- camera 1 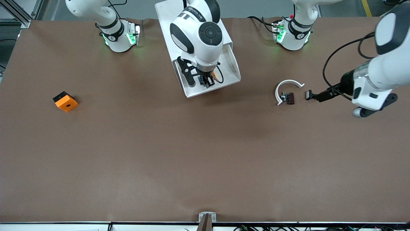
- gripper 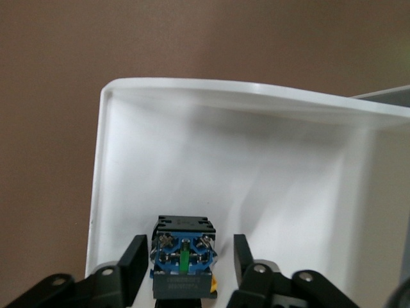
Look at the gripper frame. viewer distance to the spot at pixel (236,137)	16.1 centimetres
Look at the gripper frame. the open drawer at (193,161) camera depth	15.7 centimetres
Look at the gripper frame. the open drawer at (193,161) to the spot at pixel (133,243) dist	6.0 centimetres
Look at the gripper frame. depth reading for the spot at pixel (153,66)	34.9 centimetres
